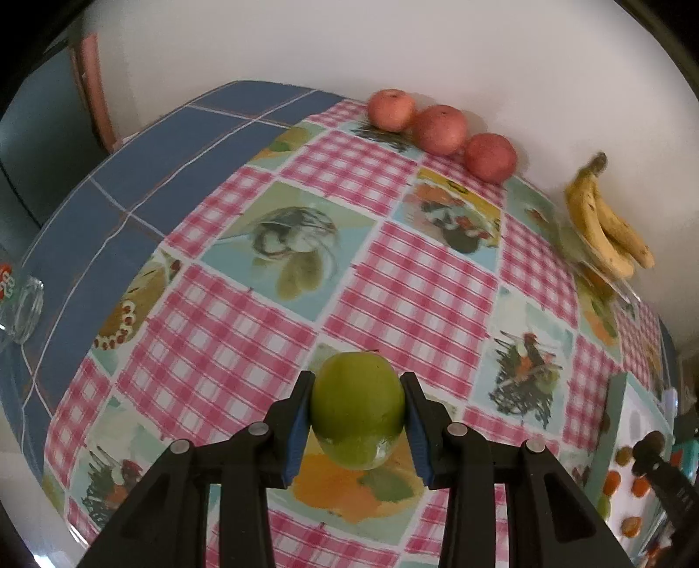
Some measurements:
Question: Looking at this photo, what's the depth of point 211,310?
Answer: around 17.7 centimetres

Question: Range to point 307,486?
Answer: around 14.0 centimetres

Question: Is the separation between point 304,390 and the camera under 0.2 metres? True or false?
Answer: true

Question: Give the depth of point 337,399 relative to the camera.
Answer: around 9.1 centimetres

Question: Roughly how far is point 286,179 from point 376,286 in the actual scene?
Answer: around 14.6 centimetres

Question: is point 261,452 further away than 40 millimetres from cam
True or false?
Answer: true

